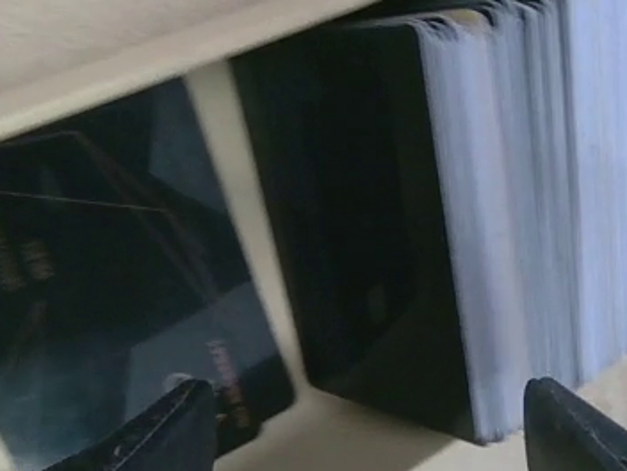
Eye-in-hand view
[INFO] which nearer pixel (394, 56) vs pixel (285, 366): Pixel (394, 56).
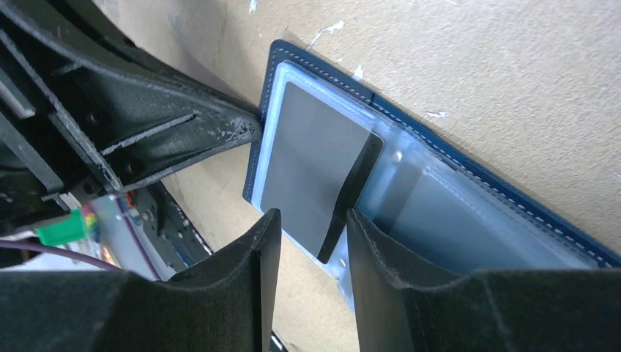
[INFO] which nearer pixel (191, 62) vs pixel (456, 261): Pixel (456, 261).
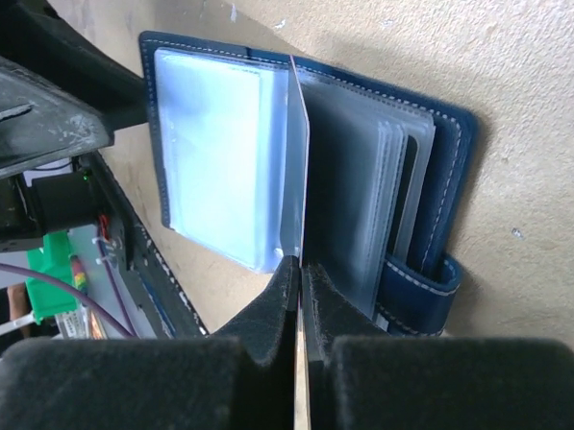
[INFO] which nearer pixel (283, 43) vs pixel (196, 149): Pixel (283, 43).
